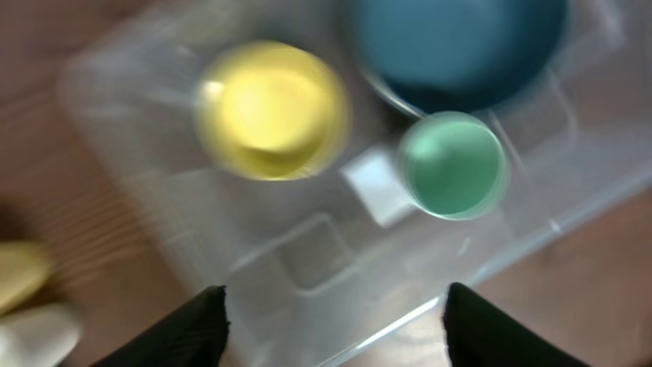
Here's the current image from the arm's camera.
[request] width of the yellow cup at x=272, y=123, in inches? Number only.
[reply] 4.7
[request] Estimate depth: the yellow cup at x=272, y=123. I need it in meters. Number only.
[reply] 0.324
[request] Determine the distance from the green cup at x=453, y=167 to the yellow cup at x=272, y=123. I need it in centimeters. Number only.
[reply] 17.5
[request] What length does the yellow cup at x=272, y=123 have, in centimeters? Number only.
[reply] 16.8
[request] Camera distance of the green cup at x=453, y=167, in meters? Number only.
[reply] 0.298
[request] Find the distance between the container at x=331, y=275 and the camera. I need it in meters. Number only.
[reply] 0.370
